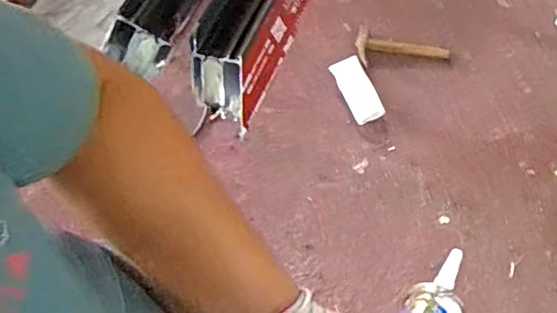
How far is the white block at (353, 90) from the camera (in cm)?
171.5
